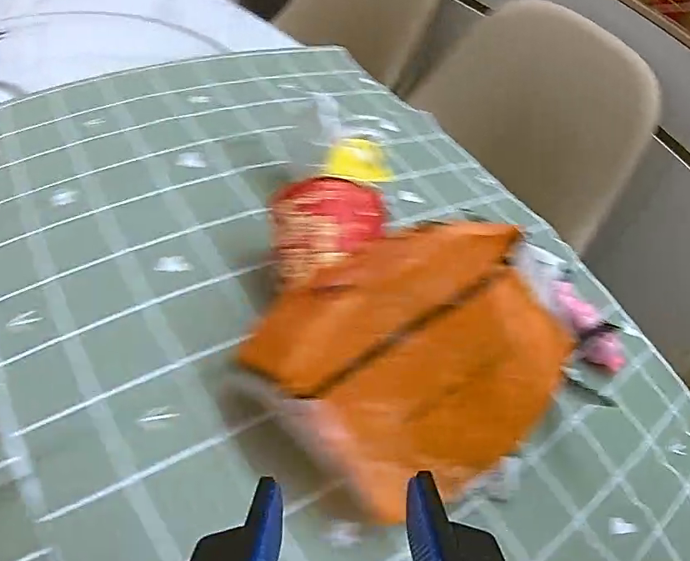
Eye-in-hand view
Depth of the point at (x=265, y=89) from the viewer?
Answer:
It's 48.1 cm away.
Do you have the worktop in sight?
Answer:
yes
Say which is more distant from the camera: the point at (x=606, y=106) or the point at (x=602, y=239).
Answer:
I think the point at (x=602, y=239).
